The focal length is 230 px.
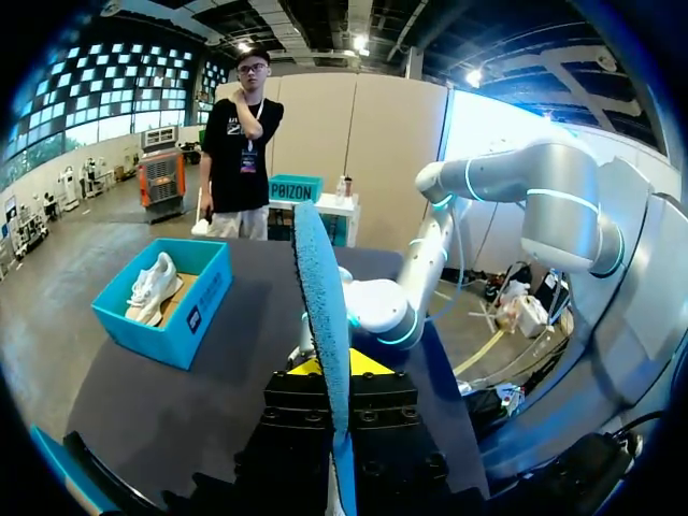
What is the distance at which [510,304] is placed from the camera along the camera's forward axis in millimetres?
1696

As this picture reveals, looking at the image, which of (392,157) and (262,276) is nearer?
(262,276)

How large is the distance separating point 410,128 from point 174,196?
333.3 centimetres

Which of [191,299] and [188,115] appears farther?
[188,115]

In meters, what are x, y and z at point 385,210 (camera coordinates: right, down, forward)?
(0.404, -0.499, 2.067)

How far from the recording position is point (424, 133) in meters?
1.64

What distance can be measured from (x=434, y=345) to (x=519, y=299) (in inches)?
72.83

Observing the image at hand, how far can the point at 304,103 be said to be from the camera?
1.71 m

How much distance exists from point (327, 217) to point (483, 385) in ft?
5.86

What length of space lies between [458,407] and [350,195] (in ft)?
6.04

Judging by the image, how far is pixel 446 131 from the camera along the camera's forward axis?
59.77 inches

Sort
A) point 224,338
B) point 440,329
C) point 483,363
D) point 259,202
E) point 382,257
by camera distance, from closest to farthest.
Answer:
1. point 224,338
2. point 382,257
3. point 259,202
4. point 483,363
5. point 440,329

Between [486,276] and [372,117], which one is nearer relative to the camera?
[372,117]

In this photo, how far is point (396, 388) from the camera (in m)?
0.08

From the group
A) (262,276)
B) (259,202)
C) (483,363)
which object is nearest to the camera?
(262,276)

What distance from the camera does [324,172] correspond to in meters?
2.01

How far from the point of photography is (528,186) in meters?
0.24

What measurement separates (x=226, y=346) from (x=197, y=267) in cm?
33.4

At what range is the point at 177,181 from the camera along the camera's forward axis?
8.700ft

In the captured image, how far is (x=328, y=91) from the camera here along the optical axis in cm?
162.6

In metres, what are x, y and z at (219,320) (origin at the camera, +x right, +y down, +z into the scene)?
(-0.336, 0.158, 0.546)

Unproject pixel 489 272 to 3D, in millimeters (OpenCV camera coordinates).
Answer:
(1798, 112, 2356)

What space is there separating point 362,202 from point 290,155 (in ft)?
2.76
